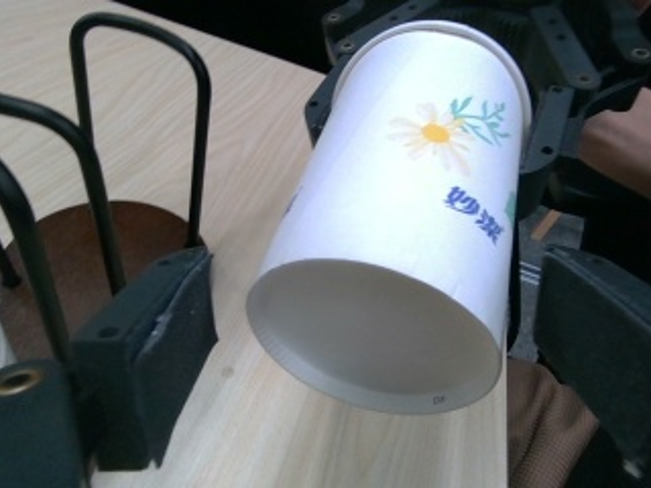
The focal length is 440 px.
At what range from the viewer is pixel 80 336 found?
7.5 centimetres

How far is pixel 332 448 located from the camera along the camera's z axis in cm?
20.9

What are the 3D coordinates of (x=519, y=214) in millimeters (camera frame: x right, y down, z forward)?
(53, -8, 119)

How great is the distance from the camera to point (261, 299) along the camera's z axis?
0.080m

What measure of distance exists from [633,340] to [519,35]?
5.14 inches

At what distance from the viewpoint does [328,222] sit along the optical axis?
72 millimetres

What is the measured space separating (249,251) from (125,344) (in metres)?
0.217

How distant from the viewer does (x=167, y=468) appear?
188 mm

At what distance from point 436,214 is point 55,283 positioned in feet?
0.735

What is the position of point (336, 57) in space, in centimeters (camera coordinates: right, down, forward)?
(0.5, -7.3, 17.4)

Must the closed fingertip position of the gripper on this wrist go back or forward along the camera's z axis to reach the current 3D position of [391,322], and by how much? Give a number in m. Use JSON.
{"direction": "back", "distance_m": 0.040}

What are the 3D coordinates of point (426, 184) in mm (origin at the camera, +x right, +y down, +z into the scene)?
(17, -10, 74)

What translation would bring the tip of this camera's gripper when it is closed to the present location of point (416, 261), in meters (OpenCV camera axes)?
(0.002, -0.005, -0.048)

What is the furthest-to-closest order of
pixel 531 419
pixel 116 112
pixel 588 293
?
pixel 116 112, pixel 531 419, pixel 588 293

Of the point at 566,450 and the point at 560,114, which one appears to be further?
the point at 566,450

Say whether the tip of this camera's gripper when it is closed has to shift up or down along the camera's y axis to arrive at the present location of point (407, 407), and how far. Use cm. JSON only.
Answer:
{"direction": "down", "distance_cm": 2.6}

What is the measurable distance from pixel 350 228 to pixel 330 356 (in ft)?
0.100

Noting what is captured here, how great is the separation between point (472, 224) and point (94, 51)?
1.575 ft

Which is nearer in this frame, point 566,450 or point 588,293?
point 588,293

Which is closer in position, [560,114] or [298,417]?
[560,114]

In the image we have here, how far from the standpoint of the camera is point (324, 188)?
7.9 cm

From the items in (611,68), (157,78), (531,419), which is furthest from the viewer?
(157,78)

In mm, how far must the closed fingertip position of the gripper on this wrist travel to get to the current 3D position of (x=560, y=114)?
66

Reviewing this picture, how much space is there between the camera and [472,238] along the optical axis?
0.234 feet

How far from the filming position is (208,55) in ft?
1.589

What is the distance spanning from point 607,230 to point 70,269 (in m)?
0.399

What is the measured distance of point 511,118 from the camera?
0.315 ft
